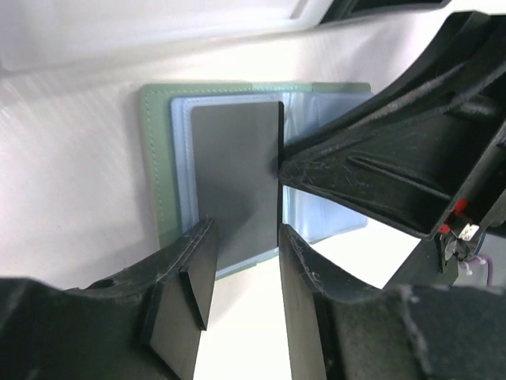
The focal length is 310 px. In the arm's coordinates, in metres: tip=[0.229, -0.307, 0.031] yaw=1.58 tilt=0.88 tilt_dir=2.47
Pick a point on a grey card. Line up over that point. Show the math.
Grey card: pixel (234, 136)
Spot straight below the gripper: (225, 213)
Error right in the image ~ 0.005 m
Error up in the image ~ 0.040 m
Image right, in the arm's axes = (cos(yaw), sin(yaw)) = (cos(1.58), sin(1.58)) = (-0.009, 1.000)
Image up, in the arm's axes = (-sin(yaw), cos(yaw)) = (-1.000, -0.009)
Move = error right * image right + error up * image up = 0.005 * (-0.009, 1.000) + 0.040 * (-1.000, -0.009) = (-0.040, 0.005) m
New position = tip + move = (0.229, -0.307) + (-0.040, 0.005) = (0.189, -0.302) m
Length of the move = sqrt((-0.040)**2 + 0.005**2) = 0.040 m
Already lined up (within 0.02 m)? 0.040 >= 0.02, so no
